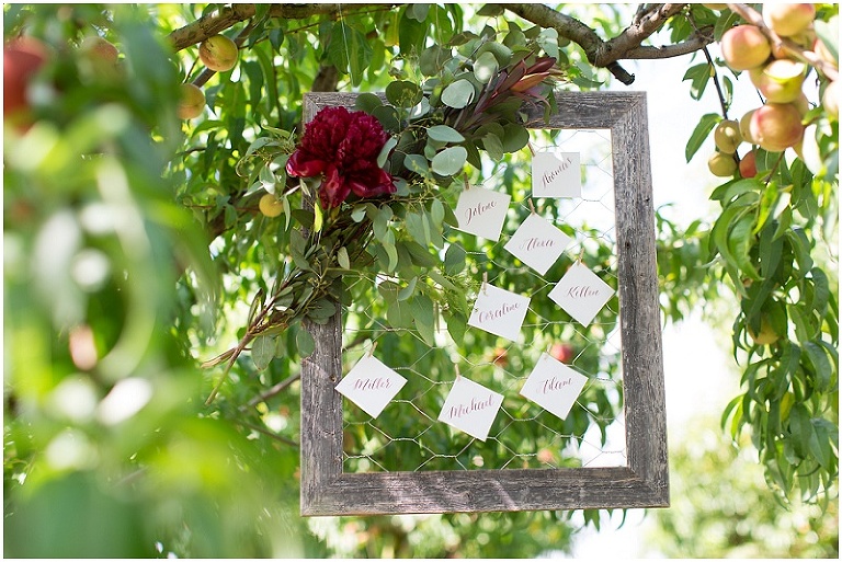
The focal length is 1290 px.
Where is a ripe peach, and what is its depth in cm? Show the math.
Location: (780, 80)
Edges: (751, 82), (806, 75)
Apparent size = sqrt((806 - 751)^2 + (82 - 75)^2) = 55 px
True size ≈ 6.2 cm
Depth = focal length * true size / apparent size = 1290 * 6.2 / 55 = 145.4 cm
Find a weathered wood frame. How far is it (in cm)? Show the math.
Location: (636, 368)
Edges: (396, 513), (646, 112)
Apparent size = sqrt((646 - 396)^2 + (513 - 112)^2) = 473 px
True size ≈ 64.6 cm
Depth = focal length * true size / apparent size = 1290 * 64.6 / 473 = 176.2 cm
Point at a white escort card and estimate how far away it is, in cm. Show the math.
Location: (371, 385)
Edges: (336, 387), (406, 382)
Apparent size = sqrt((406 - 336)^2 + (387 - 382)^2) = 70 px
True size ≈ 9.7 cm
Depth = focal length * true size / apparent size = 1290 * 9.7 / 70 = 178.8 cm
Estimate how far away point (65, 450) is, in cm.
101.0
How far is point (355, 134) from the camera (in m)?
1.696
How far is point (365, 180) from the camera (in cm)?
170.1
